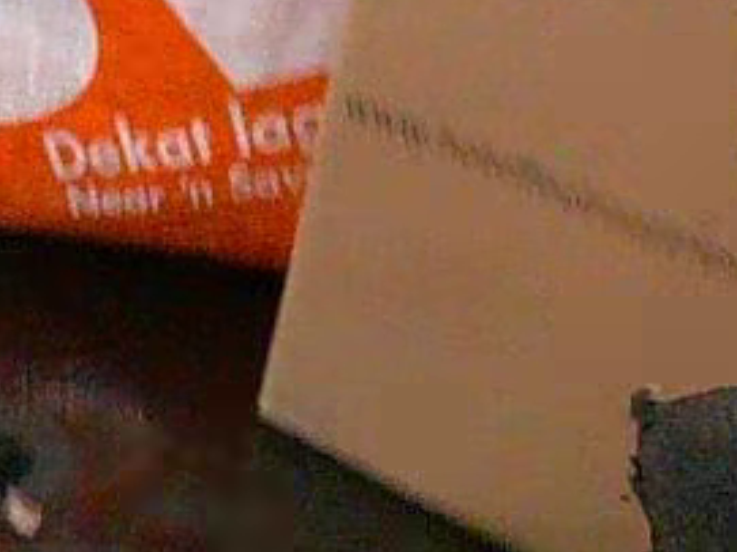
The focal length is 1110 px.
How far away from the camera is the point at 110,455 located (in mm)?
329

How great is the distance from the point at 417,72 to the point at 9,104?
0.465 feet

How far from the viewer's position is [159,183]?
347 millimetres

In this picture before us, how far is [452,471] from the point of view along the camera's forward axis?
1.066ft

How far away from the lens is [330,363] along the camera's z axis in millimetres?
325

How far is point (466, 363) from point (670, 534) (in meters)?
0.201

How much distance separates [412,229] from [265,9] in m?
0.079

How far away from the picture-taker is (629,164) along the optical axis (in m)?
0.254

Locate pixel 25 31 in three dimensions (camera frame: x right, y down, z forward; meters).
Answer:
(-0.101, -0.073, 0.319)

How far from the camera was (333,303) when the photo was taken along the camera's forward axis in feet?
1.022

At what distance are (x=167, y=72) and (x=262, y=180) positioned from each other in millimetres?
46

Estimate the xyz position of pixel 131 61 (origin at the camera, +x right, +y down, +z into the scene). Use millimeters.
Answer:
(-70, -64, 322)

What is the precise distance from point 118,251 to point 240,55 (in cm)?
10.6

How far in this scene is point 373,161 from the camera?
0.280 m

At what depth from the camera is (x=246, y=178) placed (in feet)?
1.132

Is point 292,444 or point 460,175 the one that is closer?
point 460,175

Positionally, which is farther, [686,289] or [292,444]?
[292,444]

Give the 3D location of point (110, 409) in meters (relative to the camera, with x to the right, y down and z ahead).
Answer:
(-0.082, 0.042, 0.342)

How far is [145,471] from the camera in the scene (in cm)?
32.8

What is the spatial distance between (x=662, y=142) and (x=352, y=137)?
0.073m
